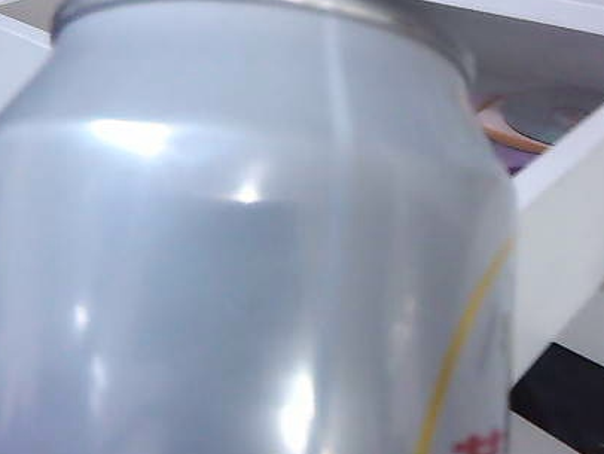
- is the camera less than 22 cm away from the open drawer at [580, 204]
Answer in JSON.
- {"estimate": false}
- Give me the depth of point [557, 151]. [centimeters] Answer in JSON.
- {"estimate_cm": 37.3}
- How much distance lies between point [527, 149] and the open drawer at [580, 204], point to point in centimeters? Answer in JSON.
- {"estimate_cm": 13.6}
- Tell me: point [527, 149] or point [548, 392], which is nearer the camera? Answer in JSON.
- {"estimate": "point [527, 149]"}
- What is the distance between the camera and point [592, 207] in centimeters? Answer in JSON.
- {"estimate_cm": 41.4}
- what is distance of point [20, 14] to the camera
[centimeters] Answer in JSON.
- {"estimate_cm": 64.2}
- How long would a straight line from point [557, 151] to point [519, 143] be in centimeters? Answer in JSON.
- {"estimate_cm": 15.8}
